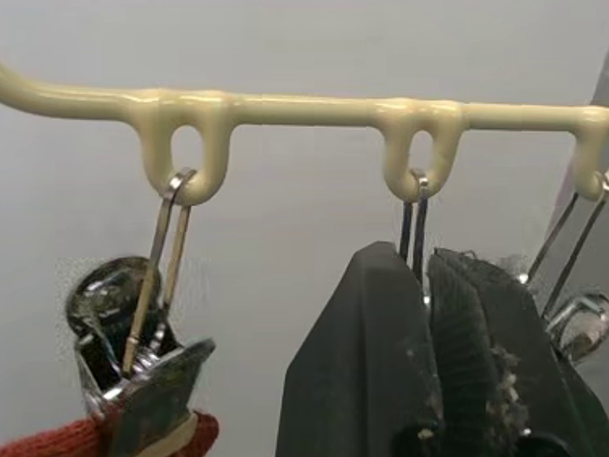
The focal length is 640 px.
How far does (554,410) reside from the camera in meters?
0.064

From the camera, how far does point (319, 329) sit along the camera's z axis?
82mm

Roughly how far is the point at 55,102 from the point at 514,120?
0.085m

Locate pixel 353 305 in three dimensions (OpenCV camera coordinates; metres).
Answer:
(0.006, 0.009, 0.079)

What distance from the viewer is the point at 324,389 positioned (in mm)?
68

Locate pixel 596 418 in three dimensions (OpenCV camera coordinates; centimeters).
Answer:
(3.1, 2.0, 6.5)

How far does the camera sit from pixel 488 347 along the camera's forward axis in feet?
0.232

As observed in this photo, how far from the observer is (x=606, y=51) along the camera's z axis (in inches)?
34.29

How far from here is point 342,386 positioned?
6.7 cm

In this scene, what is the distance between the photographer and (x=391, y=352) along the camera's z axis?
0.070 meters

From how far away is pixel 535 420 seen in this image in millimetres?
63

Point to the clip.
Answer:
[136, 386]
